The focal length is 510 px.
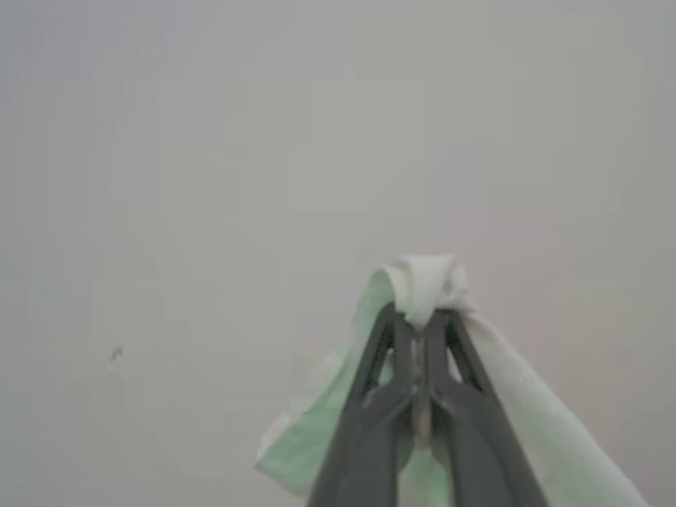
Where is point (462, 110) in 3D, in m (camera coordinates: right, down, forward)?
(0.079, -0.091, 0.316)

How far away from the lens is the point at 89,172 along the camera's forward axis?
332 mm

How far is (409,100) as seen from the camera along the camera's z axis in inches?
12.43

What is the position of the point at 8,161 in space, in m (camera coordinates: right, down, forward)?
(-0.201, -0.057, 0.342)

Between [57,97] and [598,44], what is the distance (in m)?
0.372

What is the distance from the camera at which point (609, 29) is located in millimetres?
348

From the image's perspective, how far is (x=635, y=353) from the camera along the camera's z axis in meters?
0.329

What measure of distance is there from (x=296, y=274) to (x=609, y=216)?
7.97 inches

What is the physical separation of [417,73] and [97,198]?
0.687ft

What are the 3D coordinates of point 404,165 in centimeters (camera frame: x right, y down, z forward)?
(4.0, -5.2, 30.2)

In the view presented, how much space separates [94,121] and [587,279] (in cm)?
32.7

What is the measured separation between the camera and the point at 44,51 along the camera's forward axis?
0.349 meters

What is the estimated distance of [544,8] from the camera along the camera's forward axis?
34.4 centimetres

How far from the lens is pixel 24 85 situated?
13.73 inches

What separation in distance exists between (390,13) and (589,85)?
0.493 ft

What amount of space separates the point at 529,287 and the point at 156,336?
22.5cm

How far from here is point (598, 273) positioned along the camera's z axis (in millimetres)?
308

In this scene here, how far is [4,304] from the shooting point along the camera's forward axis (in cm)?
32.2
